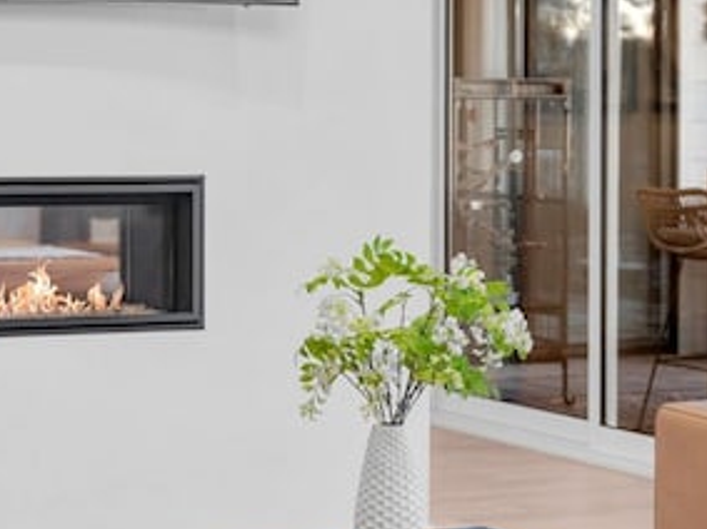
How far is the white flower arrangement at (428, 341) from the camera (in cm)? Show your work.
Opposite edges: (298, 346), (533, 344)
Physical size: about 37.4 cm
Size in pixels = sqrt((533 - 298)^2 + (346 - 344)^2) = 235 px
Focal length: about 2180 px
Depth = focal length * physical size / size in pixels = 2180 * 37.4 / 235 = 346.9 cm
